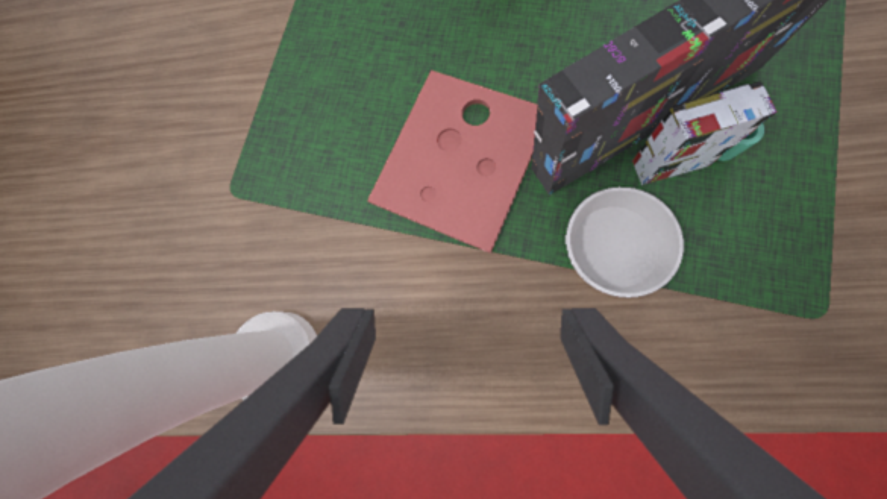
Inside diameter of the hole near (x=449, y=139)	3cm
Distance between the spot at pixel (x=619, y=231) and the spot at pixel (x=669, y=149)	10cm
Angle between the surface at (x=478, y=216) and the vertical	90 degrees
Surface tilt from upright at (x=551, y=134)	0 degrees
